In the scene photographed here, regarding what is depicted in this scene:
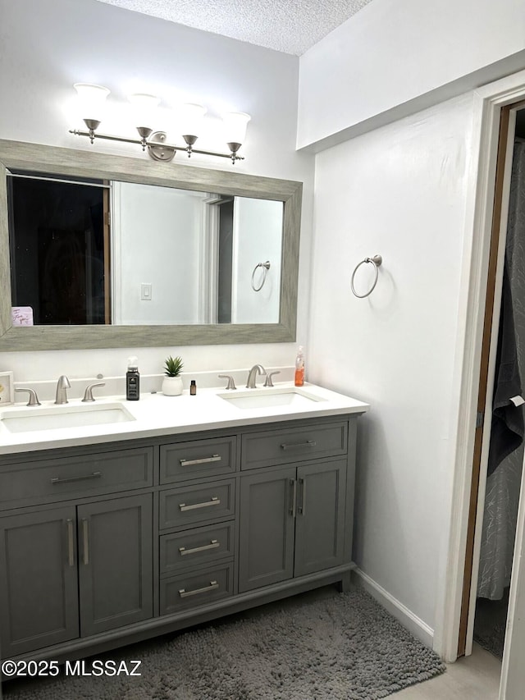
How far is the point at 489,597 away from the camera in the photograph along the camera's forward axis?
2312mm

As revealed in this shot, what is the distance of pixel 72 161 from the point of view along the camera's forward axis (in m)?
2.20

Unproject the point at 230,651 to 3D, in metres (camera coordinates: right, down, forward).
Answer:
(-0.12, 1.14, 2.01)

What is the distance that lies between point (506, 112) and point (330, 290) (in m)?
1.11

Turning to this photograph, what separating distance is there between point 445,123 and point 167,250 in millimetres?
1271

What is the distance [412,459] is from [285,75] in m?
1.94

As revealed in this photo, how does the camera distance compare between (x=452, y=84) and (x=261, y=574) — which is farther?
(x=261, y=574)

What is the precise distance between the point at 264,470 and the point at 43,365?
3.40 ft

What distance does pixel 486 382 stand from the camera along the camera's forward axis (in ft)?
6.34

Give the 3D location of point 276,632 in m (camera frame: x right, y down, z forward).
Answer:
(0.05, 1.13, 2.13)

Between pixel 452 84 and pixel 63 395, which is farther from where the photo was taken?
pixel 63 395

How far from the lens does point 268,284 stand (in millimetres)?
2725

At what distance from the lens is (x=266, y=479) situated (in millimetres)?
2168

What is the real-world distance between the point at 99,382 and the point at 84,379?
0.21ft

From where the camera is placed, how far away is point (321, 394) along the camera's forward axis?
8.33 ft

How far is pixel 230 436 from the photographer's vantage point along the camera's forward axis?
206 cm

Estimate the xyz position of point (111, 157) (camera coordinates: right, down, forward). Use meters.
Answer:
(-0.65, -0.82, 2.27)

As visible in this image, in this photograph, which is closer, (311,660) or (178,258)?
(311,660)

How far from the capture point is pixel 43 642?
181 cm

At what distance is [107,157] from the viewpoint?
7.42 feet

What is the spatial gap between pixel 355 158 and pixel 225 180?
0.62 meters
